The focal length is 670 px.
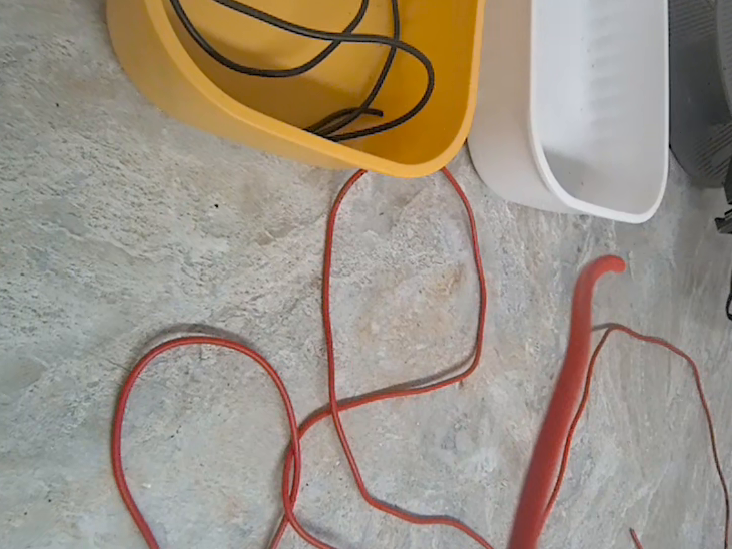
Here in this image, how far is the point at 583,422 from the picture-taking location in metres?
0.49

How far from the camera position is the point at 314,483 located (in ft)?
1.14

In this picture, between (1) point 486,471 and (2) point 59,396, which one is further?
(1) point 486,471

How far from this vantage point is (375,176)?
1.223 feet

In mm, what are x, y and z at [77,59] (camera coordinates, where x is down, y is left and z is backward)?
(-79, 109, -281)

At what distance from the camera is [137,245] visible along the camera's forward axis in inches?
11.64

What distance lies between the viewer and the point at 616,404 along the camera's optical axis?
0.52 metres

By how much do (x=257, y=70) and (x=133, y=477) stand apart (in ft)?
0.55

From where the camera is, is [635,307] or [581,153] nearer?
[581,153]

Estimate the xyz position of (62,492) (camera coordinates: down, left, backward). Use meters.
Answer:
(0.074, 0.109, -0.280)

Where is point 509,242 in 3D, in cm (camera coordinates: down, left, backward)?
(-1.9, -9.8, -44.1)

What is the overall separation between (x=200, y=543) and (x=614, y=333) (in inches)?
13.63

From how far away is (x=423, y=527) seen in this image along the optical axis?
391mm

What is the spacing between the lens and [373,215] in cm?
37.1

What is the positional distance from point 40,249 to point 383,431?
185mm

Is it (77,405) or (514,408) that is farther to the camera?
(514,408)

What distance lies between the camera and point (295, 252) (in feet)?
1.12

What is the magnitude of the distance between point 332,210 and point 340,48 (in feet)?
0.26

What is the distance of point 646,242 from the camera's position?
0.56m

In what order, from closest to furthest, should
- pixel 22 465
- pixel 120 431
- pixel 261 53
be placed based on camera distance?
1. pixel 22 465
2. pixel 120 431
3. pixel 261 53

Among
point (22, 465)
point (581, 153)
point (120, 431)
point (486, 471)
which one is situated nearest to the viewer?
point (22, 465)

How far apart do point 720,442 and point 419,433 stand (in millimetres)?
425

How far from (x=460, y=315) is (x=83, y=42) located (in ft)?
0.78
